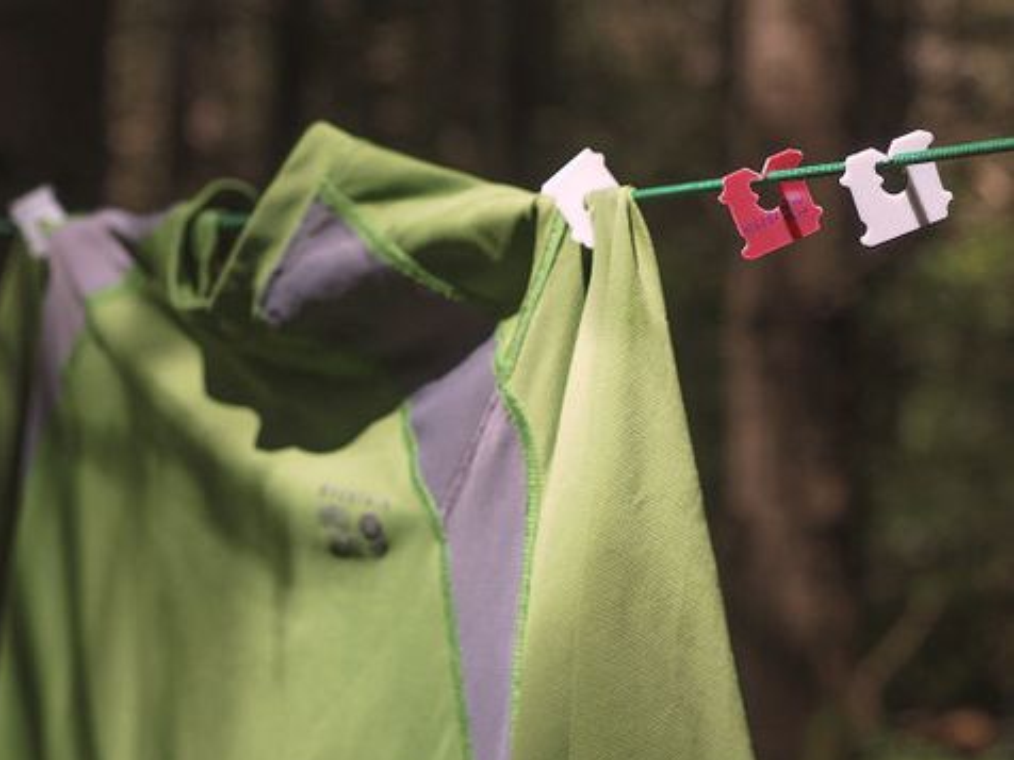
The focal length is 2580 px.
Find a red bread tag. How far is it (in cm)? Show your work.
Pixel: (770, 220)
Opposite edges: (740, 169), (797, 239)
Size in the image = sqrt((797 - 740)**2 + (239 - 169)**2) = 90 px
True size ~ 2.0 cm
Depth = focal length * true size / size in the image = 2580 * 2.0 / 90 = 57.3 cm
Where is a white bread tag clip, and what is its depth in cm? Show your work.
Pixel: (902, 203)
Opposite edges: (861, 241), (934, 135)
Size in the image = sqrt((934 - 861)**2 + (241 - 135)**2) = 129 px
True size ~ 2.8 cm
Depth = focal length * true size / size in the image = 2580 * 2.8 / 129 = 56.0 cm
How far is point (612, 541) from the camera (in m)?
0.542
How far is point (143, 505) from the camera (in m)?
0.681
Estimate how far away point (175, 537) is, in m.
0.671
